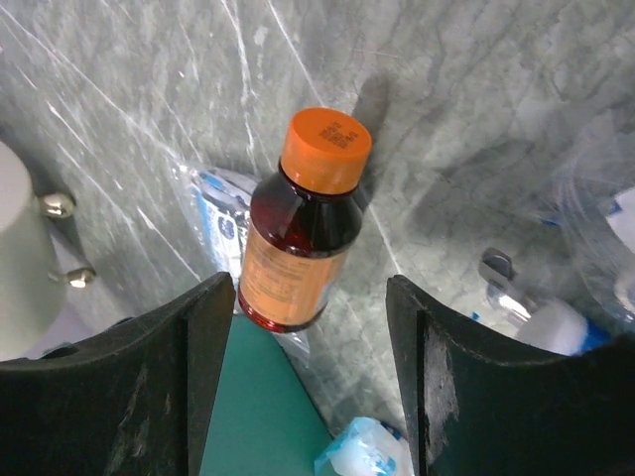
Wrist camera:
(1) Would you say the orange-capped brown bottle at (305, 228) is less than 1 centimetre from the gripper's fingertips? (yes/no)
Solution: no
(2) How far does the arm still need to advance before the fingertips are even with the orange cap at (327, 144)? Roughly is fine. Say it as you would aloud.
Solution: two centimetres
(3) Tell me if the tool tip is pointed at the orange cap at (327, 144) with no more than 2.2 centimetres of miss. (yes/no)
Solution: no
